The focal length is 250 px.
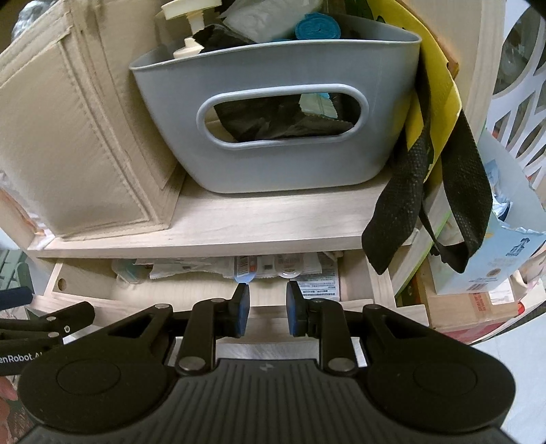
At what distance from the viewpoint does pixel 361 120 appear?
0.458ft

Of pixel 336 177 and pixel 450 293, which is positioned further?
pixel 450 293

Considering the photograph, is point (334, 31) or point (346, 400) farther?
point (334, 31)

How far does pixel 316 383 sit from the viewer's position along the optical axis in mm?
48

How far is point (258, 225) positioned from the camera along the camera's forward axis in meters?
0.18

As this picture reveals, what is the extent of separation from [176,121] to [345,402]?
0.538ft

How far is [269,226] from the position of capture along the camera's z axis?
0.603 ft

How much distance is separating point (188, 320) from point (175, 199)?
0.14 metres

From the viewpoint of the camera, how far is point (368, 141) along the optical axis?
6.26 inches

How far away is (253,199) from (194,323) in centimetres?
13.6

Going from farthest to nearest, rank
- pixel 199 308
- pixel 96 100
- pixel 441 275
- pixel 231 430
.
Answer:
pixel 441 275, pixel 96 100, pixel 199 308, pixel 231 430

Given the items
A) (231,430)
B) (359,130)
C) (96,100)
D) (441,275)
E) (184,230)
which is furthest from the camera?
(441,275)

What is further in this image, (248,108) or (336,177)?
(336,177)

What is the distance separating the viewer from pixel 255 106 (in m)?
0.14

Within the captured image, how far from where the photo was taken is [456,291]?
34.6 centimetres

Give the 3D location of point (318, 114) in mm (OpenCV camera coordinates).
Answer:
(31, -68, 140)

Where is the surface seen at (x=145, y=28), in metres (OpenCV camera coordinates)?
(-0.082, -0.136, 0.117)

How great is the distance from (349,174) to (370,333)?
139mm

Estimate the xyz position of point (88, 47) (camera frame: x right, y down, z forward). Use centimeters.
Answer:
(-10.2, -10.3, 8.9)

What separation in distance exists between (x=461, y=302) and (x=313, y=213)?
0.38 meters

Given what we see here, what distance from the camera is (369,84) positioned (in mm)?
121

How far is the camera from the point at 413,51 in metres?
0.10

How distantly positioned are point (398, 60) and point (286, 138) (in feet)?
0.29
